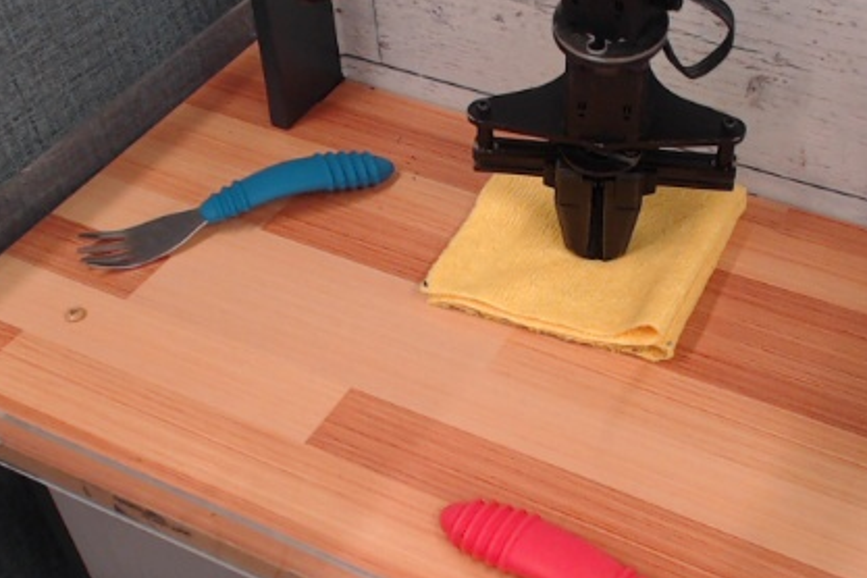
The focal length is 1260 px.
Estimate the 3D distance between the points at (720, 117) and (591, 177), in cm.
5.4
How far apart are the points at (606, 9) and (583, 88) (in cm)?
3.4
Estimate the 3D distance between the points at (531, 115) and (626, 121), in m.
0.039
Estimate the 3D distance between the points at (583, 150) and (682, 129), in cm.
4.1
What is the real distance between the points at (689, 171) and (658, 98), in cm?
3.0
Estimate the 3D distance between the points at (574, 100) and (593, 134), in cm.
1.7
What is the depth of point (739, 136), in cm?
46.3
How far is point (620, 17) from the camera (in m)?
0.417
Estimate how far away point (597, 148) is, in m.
0.463
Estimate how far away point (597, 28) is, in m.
0.425
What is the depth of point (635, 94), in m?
0.444
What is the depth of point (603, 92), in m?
0.445
